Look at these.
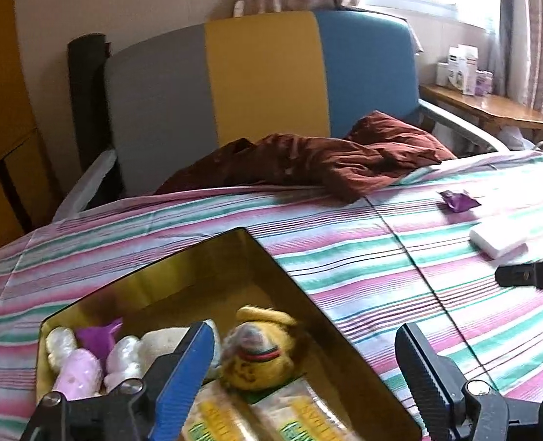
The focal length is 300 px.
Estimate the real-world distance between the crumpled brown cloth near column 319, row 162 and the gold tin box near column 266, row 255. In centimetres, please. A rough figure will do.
about 22 centimetres

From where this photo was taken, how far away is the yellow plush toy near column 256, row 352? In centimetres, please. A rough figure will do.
about 20 centimetres

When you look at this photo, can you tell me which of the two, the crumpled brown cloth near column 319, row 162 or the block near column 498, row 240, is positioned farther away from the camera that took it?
the crumpled brown cloth

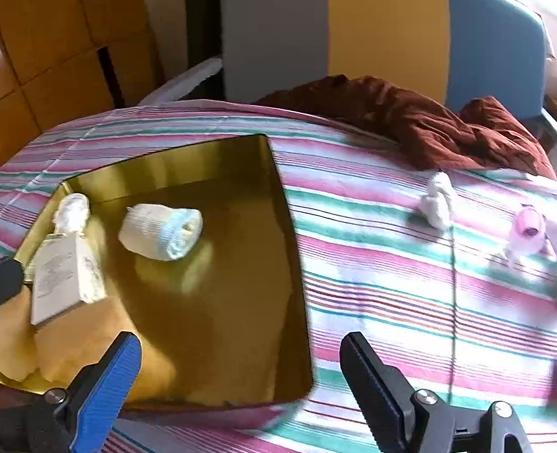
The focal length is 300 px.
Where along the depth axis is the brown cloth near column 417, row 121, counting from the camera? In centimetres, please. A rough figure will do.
about 35 centimetres

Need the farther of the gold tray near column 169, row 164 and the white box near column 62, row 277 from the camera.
the gold tray

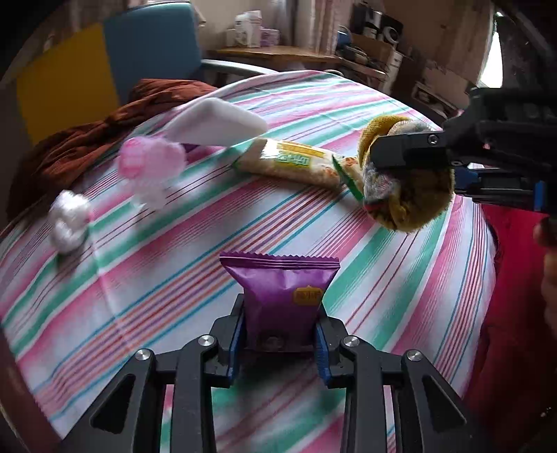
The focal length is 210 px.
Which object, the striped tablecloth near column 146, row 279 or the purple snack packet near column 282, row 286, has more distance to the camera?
the striped tablecloth

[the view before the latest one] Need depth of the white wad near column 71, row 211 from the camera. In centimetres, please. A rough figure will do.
about 29 centimetres

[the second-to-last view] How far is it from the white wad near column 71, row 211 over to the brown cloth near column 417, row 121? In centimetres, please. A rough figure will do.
about 44 centimetres

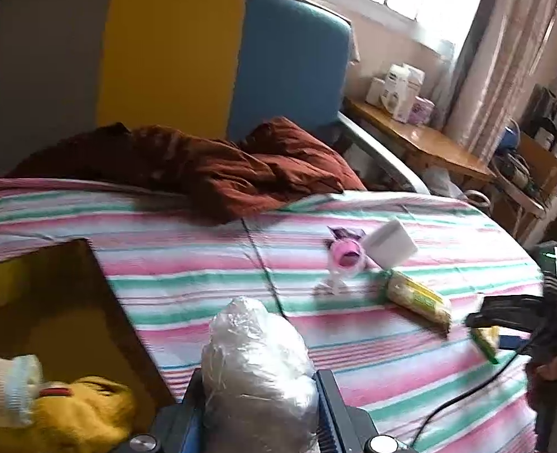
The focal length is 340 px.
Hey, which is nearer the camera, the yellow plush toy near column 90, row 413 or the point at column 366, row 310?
the yellow plush toy near column 90, row 413

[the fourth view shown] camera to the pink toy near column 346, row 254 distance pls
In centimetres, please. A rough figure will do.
about 37 centimetres

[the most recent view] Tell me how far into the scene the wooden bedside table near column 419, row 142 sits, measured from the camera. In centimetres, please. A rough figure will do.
about 112 centimetres

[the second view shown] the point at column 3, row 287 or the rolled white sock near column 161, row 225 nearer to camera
the point at column 3, row 287

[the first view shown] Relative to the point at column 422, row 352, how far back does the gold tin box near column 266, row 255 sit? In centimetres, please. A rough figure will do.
about 21 centimetres

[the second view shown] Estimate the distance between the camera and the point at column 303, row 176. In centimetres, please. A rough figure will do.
about 35 centimetres

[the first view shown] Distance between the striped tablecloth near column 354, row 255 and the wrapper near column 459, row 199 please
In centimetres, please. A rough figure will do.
about 21 centimetres

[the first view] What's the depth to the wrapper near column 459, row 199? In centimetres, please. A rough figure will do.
about 39 centimetres

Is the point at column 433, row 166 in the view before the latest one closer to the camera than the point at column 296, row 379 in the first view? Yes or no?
yes

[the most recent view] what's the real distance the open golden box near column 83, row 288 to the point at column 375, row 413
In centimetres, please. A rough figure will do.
about 30 centimetres

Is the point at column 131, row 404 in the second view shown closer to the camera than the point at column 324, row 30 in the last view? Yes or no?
yes

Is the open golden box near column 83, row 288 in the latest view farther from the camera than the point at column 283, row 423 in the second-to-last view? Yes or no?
yes

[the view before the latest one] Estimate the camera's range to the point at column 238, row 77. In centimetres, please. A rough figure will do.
about 95 centimetres

